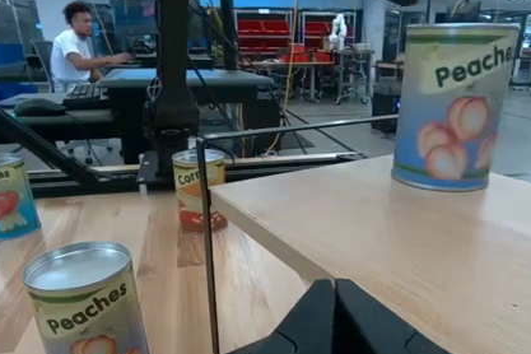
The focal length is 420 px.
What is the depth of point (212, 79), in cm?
116.7
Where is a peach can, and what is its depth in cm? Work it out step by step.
Position in the image: (455, 103)
Endpoints: (445, 190), (464, 23)
Apparent size = √((464 − 445)² + (190 − 23)²) = 168 px
Physical size ≈ 9.6 cm
Depth = focal length × physical size / apparent size = 420 × 9.6 / 168 = 24.0 cm
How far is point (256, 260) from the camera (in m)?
0.481
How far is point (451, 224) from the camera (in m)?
0.215
